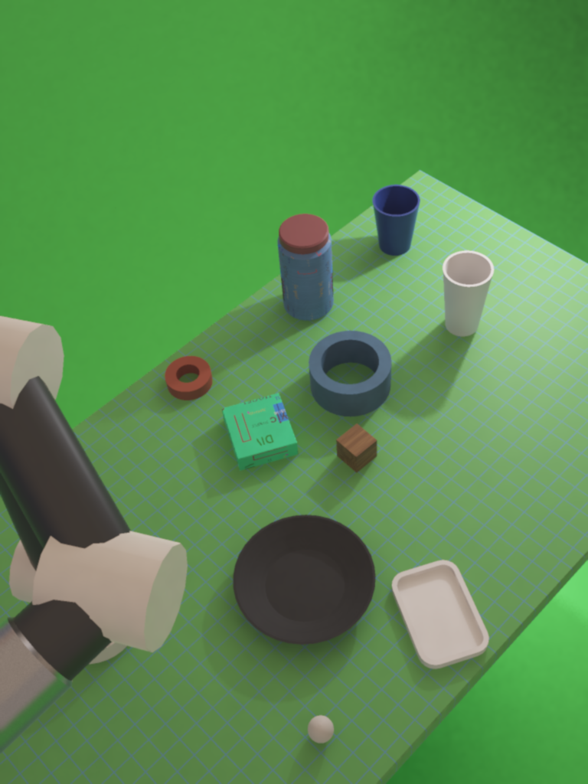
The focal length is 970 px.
Question: What distance separates the ball located at 320,729 from the camera?
(A) 0.45 m (B) 0.21 m (C) 0.99 m (D) 0.09 m
Answer: (C)

Question: Estimate the camera's range to the jar located at 305,266.
(A) 0.40 m (B) 0.23 m (C) 0.72 m (D) 1.29 m
Answer: (D)

Question: How much is the distance from the cup located at 395,227 to the point at 289,525?
(A) 0.22 m (B) 2.31 m (C) 1.06 m (D) 0.49 m
Answer: (D)

Question: Along the viewing direction, how far away is the cup located at 395,227?
(A) 1.39 m (B) 2.43 m (C) 0.80 m (D) 0.46 m
Answer: (A)

Question: distance camera the point at 341,585
(A) 2.37 m (B) 1.12 m
Answer: (B)

Question: What's the distance to the point at 187,228 from the camera position?
(A) 17.97 m (B) 4.79 m (C) 2.47 m (D) 9.27 m
Answer: (C)

